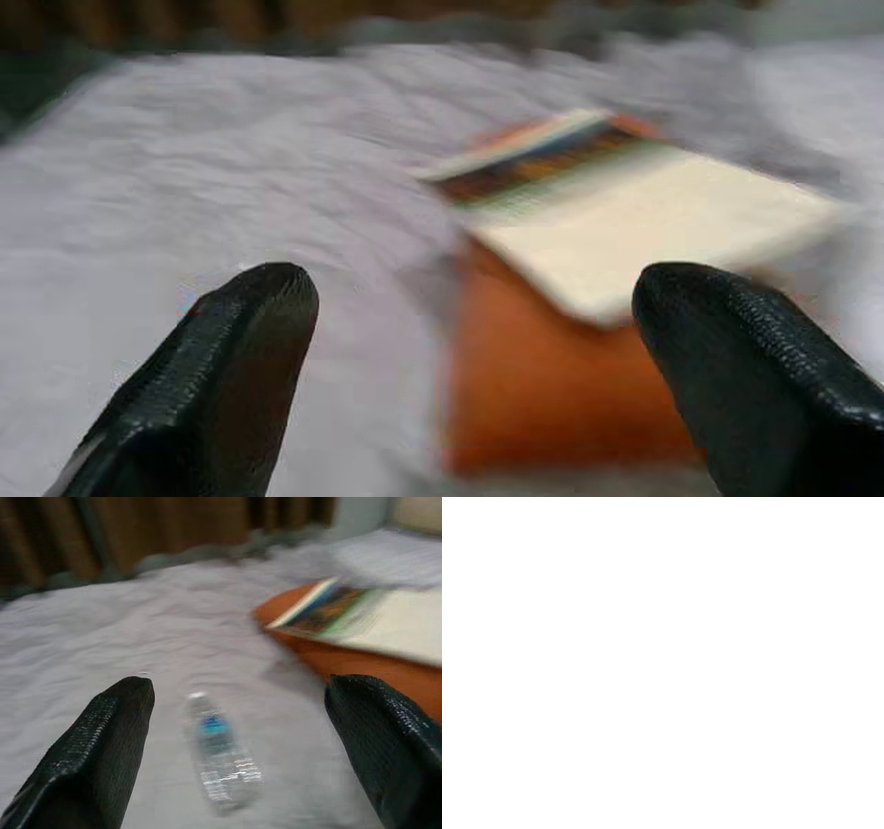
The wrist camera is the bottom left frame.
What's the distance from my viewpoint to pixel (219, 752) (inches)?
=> 16.5 in
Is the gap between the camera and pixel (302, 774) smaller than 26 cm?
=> no
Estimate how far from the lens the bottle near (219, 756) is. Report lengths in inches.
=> 16.3 in
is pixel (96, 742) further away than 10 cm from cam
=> no
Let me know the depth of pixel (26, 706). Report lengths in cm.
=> 54.4 cm
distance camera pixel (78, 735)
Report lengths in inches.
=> 2.5 in
